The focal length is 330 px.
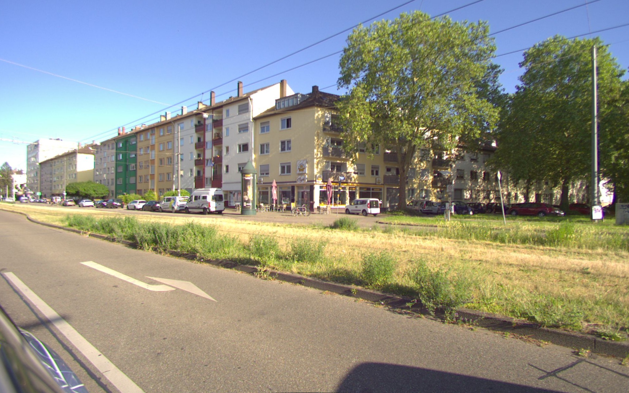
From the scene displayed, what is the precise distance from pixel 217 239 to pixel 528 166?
35114 mm

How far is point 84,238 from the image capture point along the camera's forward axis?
11850 mm

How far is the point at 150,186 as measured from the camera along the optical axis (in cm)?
6570

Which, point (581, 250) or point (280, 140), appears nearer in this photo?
point (581, 250)

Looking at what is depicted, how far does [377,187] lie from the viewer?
1702 inches

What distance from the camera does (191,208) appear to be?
3735 cm

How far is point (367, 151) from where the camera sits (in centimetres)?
3550

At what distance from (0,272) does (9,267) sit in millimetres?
613

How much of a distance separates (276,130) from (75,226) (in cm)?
2999

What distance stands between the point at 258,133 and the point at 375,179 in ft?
55.8

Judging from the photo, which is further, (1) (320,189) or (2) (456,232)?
(1) (320,189)

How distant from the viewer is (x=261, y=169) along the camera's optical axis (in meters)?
44.7

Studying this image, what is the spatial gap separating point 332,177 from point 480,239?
28255 millimetres

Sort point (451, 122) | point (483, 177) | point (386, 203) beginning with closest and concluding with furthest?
point (451, 122), point (386, 203), point (483, 177)

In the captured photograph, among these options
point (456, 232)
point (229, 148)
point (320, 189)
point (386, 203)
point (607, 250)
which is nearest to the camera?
point (607, 250)

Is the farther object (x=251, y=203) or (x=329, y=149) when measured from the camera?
(x=329, y=149)

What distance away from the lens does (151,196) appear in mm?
59934

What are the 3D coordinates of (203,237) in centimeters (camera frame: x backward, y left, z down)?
(-801, 259, 100)

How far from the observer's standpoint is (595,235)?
910 centimetres

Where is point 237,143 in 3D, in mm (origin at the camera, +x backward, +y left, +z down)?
(-47313, 10502, -7346)

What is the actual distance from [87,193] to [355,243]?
8429 centimetres

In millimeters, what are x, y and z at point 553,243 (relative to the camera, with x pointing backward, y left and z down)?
(-9615, -7183, 1372)

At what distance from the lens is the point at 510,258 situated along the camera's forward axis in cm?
729
